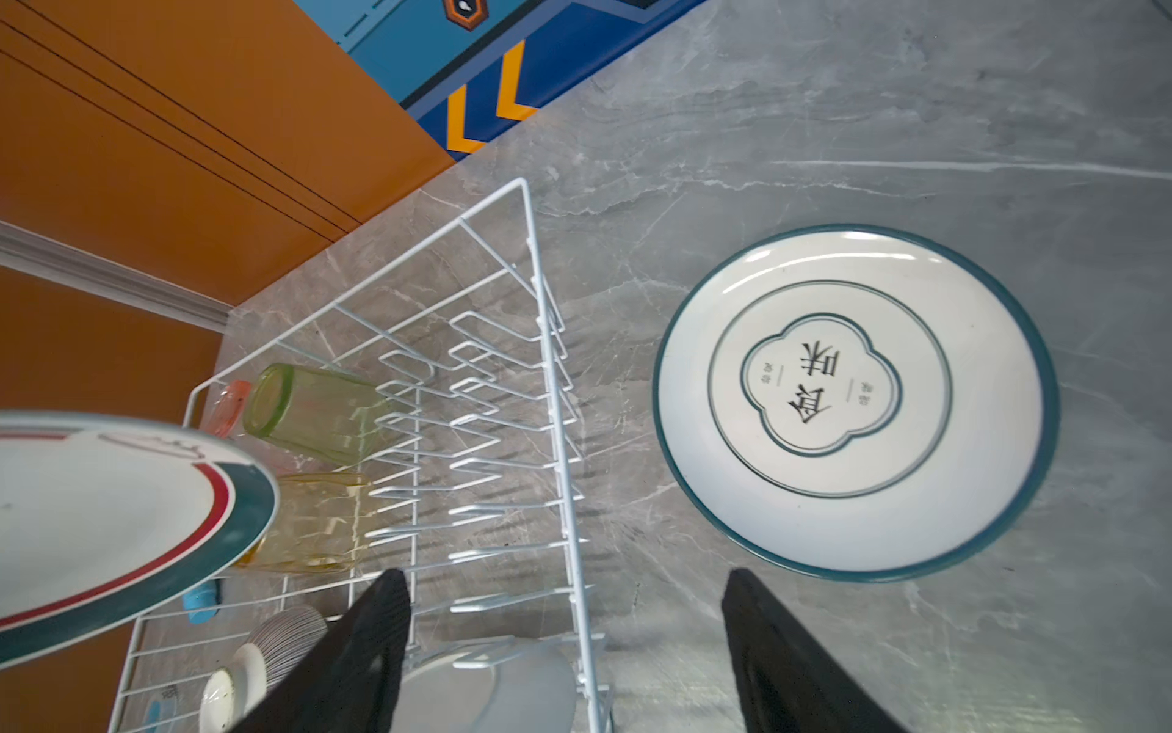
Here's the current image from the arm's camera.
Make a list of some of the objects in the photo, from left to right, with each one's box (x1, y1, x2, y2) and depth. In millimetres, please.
white wire dish rack: [109, 178, 613, 733]; 357 mm
green glass cup: [242, 363, 392, 465]; 368 mm
white plate: [653, 225, 1058, 580]; 221 mm

